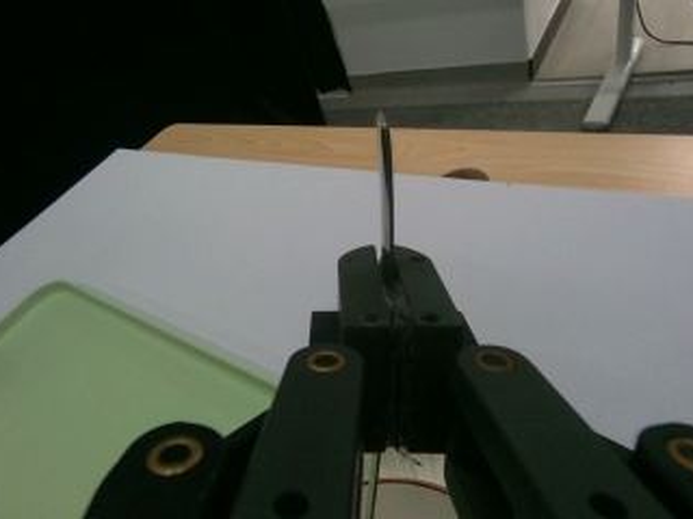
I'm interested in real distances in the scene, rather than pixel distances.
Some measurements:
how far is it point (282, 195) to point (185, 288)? 0.132 m
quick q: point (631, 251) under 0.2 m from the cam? No
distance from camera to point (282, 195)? 0.474 m
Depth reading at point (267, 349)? 0.341 m
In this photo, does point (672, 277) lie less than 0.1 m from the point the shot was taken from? No
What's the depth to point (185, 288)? 0.420 m
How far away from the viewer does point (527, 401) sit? 0.063 m
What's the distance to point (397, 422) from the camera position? 0.084 m
